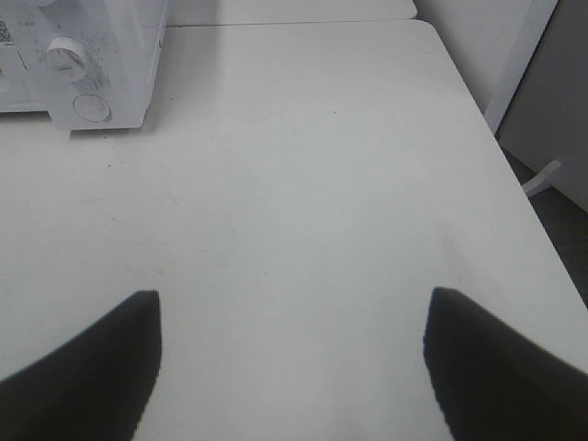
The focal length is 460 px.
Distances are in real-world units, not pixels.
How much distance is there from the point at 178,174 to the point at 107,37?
14.6cm

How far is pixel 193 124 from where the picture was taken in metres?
0.542

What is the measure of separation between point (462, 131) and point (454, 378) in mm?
483

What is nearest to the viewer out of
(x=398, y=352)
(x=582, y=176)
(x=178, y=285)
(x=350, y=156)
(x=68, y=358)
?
(x=68, y=358)

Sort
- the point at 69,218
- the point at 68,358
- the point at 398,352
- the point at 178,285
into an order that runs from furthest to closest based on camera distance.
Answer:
the point at 69,218, the point at 178,285, the point at 398,352, the point at 68,358

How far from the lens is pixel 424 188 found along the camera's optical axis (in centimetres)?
48.1

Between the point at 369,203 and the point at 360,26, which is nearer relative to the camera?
the point at 369,203

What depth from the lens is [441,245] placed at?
43.3cm

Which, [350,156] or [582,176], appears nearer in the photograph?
[350,156]

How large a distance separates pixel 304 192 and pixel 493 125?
30.5cm

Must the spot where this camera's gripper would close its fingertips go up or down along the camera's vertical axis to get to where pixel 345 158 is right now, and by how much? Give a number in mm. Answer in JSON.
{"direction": "up", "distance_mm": 81}

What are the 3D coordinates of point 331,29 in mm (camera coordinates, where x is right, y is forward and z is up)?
(56, 686, 258)

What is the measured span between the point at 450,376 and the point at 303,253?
0.319 m

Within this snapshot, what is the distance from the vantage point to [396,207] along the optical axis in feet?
1.520

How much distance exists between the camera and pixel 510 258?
0.426 m

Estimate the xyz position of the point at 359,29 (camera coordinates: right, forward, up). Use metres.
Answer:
(0.098, 0.689, 0.258)

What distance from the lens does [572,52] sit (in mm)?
1133

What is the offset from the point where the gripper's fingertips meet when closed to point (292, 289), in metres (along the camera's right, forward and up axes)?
(-0.001, 0.278, -0.044)

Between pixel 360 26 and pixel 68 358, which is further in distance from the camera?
pixel 360 26

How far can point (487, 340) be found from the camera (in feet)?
0.297

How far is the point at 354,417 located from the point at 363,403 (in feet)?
0.040

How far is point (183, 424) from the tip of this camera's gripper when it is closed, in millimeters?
258

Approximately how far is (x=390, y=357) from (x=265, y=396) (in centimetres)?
10.1

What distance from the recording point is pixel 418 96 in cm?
58.5

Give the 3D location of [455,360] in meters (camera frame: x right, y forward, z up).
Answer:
(0.036, 0.104, -0.035)

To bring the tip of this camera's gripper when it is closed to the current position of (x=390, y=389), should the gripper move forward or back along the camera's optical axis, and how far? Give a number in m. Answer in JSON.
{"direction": "forward", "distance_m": 0.226}

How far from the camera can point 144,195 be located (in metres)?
0.469
